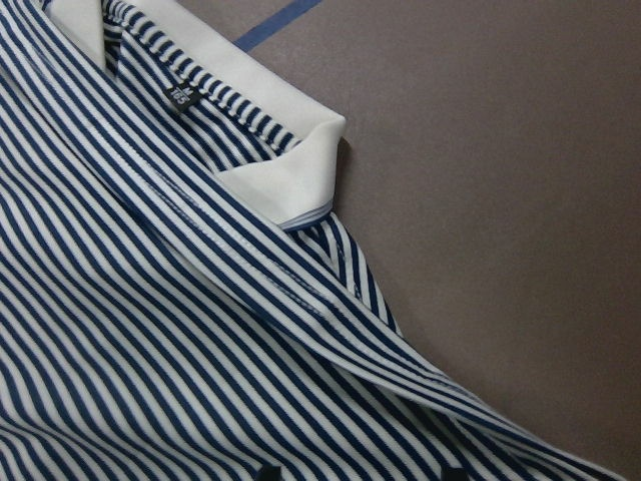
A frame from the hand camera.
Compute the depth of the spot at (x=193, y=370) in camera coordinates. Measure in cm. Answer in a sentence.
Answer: The z-distance from the camera to the spot at (x=193, y=370) is 18.7cm.
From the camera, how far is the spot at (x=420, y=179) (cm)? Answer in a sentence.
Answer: The depth of the spot at (x=420, y=179) is 20.6cm.
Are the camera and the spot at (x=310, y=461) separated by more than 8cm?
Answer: Yes.
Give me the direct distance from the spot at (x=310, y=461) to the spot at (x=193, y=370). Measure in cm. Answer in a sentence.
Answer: The distance of the spot at (x=310, y=461) from the spot at (x=193, y=370) is about 5.8cm.
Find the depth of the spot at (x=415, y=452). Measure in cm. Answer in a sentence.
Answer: Measured from the camera, the spot at (x=415, y=452) is 16.9cm away.
